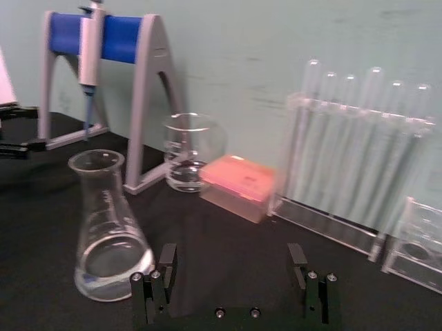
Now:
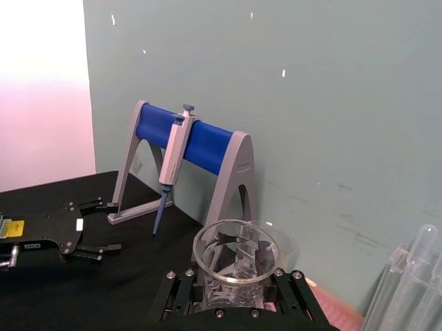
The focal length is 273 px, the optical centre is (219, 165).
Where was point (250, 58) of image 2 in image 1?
out of view
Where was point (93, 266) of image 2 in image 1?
[24, 179]
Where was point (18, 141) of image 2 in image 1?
out of view
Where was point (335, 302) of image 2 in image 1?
[259, 167]
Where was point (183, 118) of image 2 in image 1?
[93, 10]
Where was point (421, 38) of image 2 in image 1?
out of view
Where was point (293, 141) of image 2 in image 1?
[206, 27]
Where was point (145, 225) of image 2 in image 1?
[80, 148]
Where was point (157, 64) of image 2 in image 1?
out of view
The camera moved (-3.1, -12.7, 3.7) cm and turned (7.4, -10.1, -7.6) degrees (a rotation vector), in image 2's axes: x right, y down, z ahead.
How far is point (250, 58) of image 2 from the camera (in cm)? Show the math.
In image 1: out of view, so can't triangulate
Depth by eye ≈ 46.0 cm
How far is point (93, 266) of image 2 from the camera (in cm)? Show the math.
In image 1: (24, 179)
Lens distortion: small
Without the rotation = (24, 179) rotated by (-7.4, 10.1, 7.6) degrees = (85, 191)
Shift in y = 191 − 266 = -75 px
Pixels from centre = 191 − 165 = 26 px
Depth = (focal length × move down − pixels from centre × move ahead) ÷ shift = (273 × (-12.7) − 26 × 3.7) ÷ (-75) = (-3467.1 − 96.2) ÷ (-75) = -3563.3 ÷ (-75) = 47.5 cm
